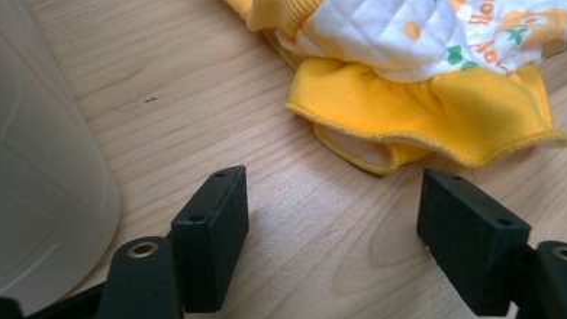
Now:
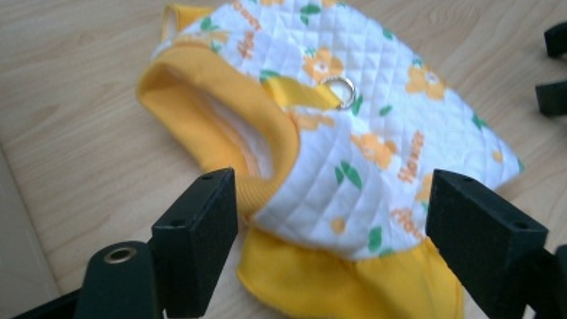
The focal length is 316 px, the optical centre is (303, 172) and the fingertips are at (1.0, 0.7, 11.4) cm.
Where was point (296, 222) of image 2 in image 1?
[364, 19]
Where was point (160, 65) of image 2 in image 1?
out of view
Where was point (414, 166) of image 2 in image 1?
[489, 7]
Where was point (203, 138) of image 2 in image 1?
out of view
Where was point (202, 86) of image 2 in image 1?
out of view
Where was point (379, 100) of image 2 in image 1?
out of view
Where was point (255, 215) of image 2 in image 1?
[313, 14]
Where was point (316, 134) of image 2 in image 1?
out of view
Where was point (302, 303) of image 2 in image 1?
[372, 122]
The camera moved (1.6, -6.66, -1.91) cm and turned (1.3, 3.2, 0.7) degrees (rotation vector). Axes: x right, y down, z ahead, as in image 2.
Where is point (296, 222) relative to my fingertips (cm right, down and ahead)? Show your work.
In image 1: (364, 19)
Lens distortion: small
With the camera's turn undone = (364, 19) rotated by (-1.3, -3.2, -0.7) degrees = (344, 28)
Parallax in y = 28 - 222 = -194 px
Pixels from centre = 28 - 172 = -144 px
Depth = (focal length · move down - pixels from centre · move ahead) / parallax = (316 · (-6.66) - (-144) · (-1.91)) / (-194) = (-2104.56 - 275.04) / (-194) = -2379.6 / (-194) = 12.3 cm
Right of the camera = (x - centre x) · depth / focal length = (296 - 303) · 12.3 / 316 = -0.3 cm
Down from the camera = (y - centre y) · depth / focal length = (222 - 172) · 12.3 / 316 = 1.9 cm
From the fingertips = (right, down, depth) - fingertips = (-0.3, 1.9, 12.3) - (1.0, 0.7, 11.4) = (-1.3, 1.2, 0.9) cm
Between the fingers? maybe
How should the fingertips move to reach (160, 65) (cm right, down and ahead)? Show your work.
In image 1: out of view, so can't triangulate
Depth by eye ≈ 16.4 cm
Right of the camera = (x - centre x) · depth / focal length = (160 - 303) · 16.4 / 316 = -7.4 cm
Down from the camera = (y - centre y) · depth / focal length = (65 - 172) · 16.4 / 316 = -5.6 cm
From the fingertips = (right, down, depth) - fingertips = (-7.4, -5.6, 16.4) - (1.0, 0.7, 11.4) = (-8.4, -6.3, 5.0) cm
Between the fingers? no
